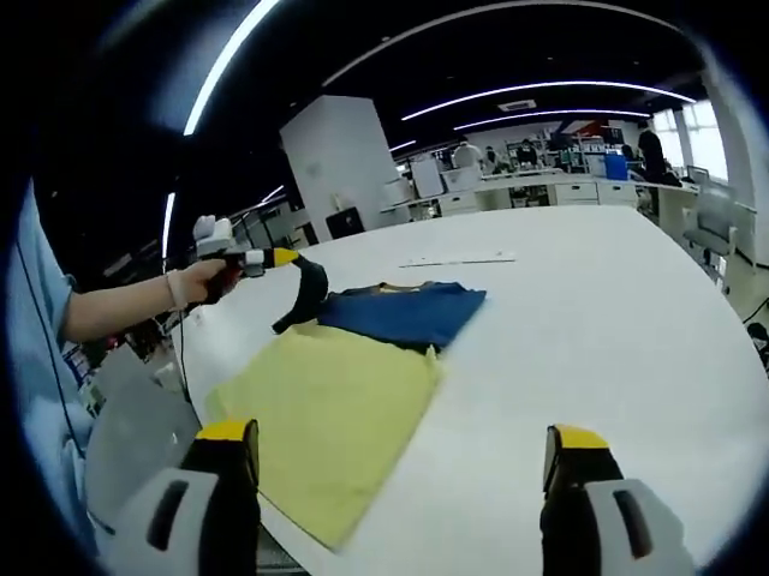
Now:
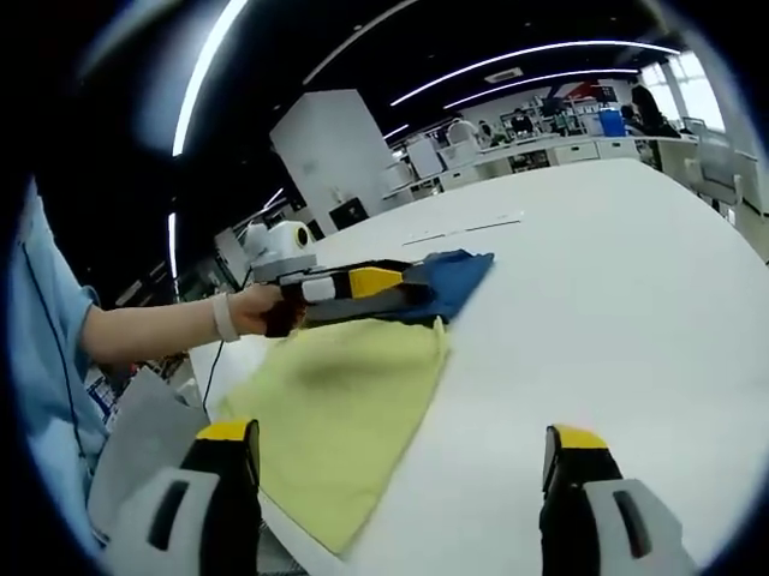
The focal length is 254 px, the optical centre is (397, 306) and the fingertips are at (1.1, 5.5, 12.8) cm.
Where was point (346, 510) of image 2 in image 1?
[339, 508]
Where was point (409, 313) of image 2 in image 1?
[402, 337]
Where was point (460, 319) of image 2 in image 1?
[452, 350]
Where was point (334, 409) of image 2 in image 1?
[328, 415]
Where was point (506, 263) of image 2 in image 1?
[499, 300]
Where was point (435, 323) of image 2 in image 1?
[428, 351]
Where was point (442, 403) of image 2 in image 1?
[435, 423]
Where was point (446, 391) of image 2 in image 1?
[438, 413]
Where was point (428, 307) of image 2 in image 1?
[421, 334]
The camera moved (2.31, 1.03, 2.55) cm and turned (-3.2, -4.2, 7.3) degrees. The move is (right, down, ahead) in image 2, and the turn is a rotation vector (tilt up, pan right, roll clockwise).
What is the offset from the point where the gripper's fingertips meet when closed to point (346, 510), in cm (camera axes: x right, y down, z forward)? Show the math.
Same point in image 1: (339, 508)
Lens distortion: too large to triangulate
Depth by eye ≈ 13.4 cm
Right of the camera ≈ -3.6 cm
Down from the camera ≈ 14.5 cm
From the fingertips = (right, down, depth) - fingertips = (-3.6, 14.5, 13.4) - (1.1, 5.5, 12.8) = (-4.7, 9.0, 0.6) cm
Between the fingers? no
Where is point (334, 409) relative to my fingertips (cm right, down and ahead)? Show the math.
Same point in image 1: (328, 415)
Lens distortion: small
Without the rotation = (328, 415) rotated by (3.2, 4.2, -7.3) degrees = (362, 404)
Disparity in x = 362 - 334 = 28 px
Pixels from centre = 362 - 397 = -35 px
Depth = (focal length * move right - pixels from centre * move ahead) / disparity = (254 * 2.31 - (-35) * 2.55) / 28 = (586.74 - (-89.25)) / 28 = 675.99 / 28 = 24.1 cm
Right of the camera ≈ -6.5 cm
Down from the camera ≈ 10.6 cm
From the fingertips = (right, down, depth) - fingertips = (-6.5, 10.6, 24.1) - (1.1, 5.5, 12.8) = (-7.6, 5.1, 11.3) cm
Between the fingers? no
